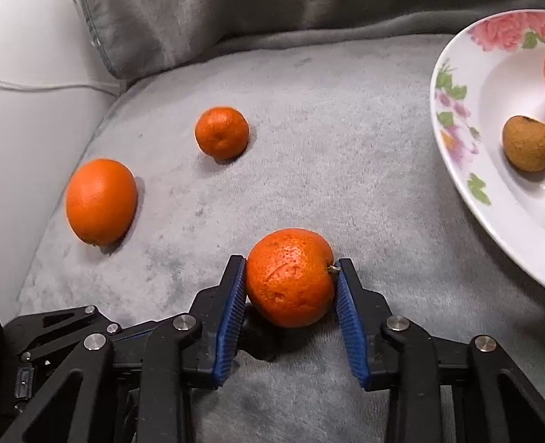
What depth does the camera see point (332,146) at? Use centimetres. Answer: around 16.7 centimetres
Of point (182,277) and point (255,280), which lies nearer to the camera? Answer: point (255,280)
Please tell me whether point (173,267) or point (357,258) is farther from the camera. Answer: point (173,267)
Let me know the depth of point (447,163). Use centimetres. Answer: around 9.7 centimetres
